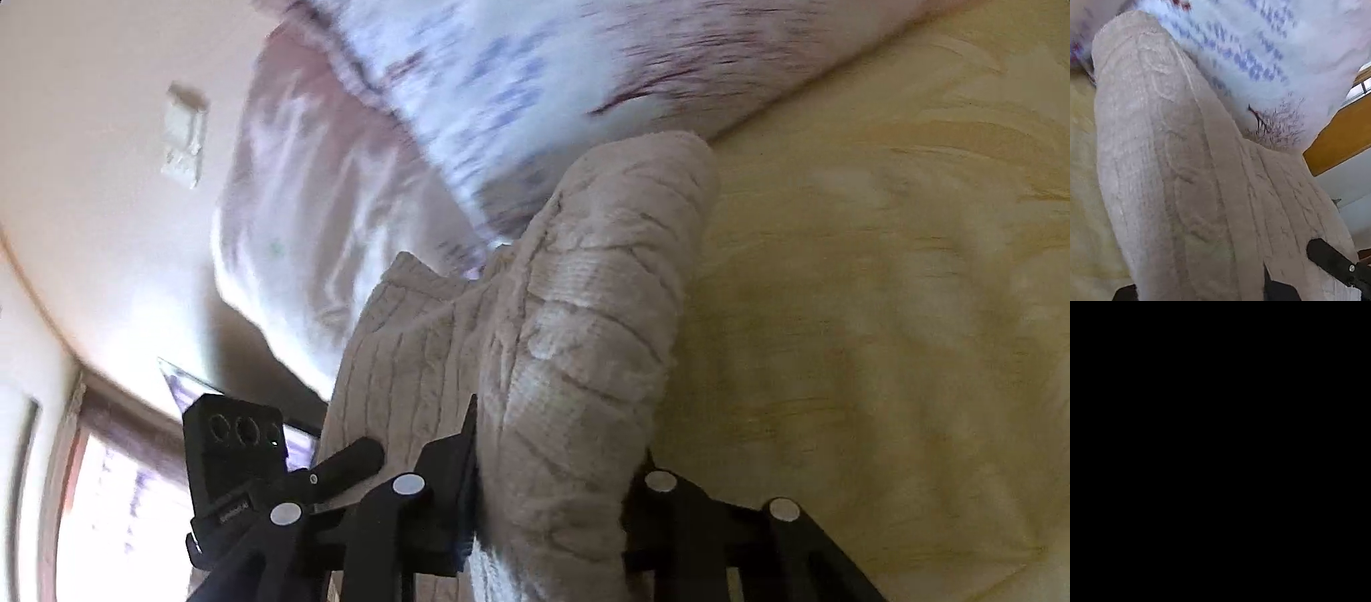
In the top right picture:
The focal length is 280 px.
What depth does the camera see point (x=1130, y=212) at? about 9.2 cm
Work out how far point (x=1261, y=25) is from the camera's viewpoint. about 25.1 cm
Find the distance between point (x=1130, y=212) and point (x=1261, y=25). about 22.8 cm
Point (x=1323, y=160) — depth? about 171.2 cm
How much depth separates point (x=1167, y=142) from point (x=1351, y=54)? about 26.6 cm
